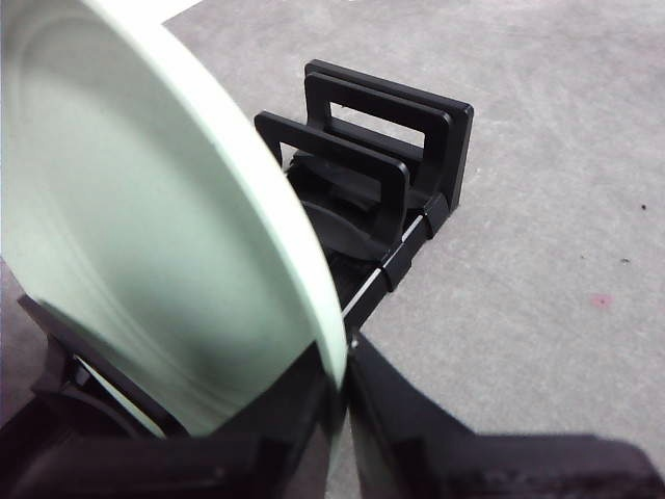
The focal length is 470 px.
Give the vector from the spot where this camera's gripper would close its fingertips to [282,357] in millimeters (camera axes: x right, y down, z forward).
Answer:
(-18, 5, 9)

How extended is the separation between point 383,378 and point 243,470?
2.00 inches

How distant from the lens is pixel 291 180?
1.090 feet

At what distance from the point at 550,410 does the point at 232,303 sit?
0.176 m

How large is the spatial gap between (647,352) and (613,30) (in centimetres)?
36.6

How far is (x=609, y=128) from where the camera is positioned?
373 mm

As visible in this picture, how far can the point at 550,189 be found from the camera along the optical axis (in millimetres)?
334

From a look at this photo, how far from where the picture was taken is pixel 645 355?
24.9 cm

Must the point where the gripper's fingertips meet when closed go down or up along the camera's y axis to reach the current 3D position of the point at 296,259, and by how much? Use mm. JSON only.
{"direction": "up", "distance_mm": 25}

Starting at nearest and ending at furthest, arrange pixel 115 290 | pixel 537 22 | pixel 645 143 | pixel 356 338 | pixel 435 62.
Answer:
pixel 356 338 → pixel 115 290 → pixel 645 143 → pixel 435 62 → pixel 537 22

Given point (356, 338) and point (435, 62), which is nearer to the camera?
point (356, 338)

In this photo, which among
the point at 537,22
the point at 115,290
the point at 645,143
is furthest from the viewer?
the point at 537,22

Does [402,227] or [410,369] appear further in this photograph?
[402,227]

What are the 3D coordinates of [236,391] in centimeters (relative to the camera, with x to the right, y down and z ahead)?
(-3.7, 5.0, 16.6)

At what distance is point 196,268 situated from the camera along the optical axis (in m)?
0.146

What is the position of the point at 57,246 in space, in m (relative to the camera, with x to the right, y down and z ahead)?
(-0.109, -0.001, 0.183)

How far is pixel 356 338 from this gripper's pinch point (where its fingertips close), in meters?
0.010

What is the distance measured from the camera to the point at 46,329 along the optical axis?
205 mm

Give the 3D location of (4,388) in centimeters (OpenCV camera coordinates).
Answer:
(-19.1, 7.8, 26.8)

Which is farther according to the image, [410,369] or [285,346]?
[410,369]

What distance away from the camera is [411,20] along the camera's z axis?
0.517 m

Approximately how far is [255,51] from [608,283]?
1.324ft

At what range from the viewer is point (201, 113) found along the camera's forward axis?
0.080 m

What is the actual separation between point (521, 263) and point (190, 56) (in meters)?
0.257

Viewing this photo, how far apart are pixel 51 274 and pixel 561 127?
0.364m

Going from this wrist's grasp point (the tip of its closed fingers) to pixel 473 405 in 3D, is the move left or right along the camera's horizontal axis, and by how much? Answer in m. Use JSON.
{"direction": "right", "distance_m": 0.067}

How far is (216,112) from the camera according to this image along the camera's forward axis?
8.2 centimetres
